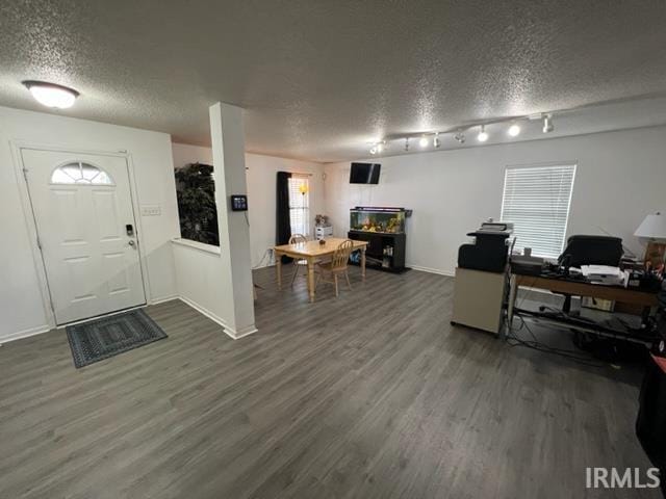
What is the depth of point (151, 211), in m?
3.590
